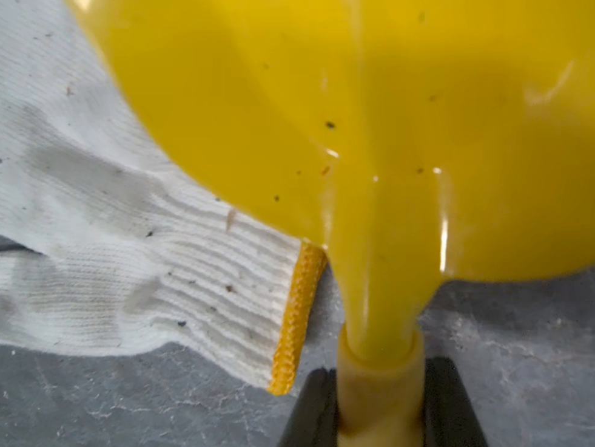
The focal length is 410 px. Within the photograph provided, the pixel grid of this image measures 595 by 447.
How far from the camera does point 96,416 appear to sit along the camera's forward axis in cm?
20.1

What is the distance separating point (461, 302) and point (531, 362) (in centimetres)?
2.4

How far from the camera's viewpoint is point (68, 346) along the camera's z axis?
15.9cm

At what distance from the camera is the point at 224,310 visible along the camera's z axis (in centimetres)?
13.1

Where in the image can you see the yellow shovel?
(372, 34)

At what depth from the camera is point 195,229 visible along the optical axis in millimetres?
129

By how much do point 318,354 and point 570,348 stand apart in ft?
0.246

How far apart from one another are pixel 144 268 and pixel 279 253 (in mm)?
51

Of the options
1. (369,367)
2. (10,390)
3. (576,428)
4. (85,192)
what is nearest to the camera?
(369,367)

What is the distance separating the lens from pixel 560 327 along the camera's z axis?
101 millimetres

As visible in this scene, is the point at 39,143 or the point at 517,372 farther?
the point at 39,143

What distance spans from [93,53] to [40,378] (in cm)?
14.1

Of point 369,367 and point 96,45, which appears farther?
point 96,45

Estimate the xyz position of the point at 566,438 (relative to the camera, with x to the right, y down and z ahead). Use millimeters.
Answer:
(77, 57, 111)

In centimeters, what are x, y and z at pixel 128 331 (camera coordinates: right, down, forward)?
(-5.2, 3.1, 15.0)

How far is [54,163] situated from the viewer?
144 mm

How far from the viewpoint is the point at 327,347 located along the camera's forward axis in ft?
0.444

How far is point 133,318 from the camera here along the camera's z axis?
148mm
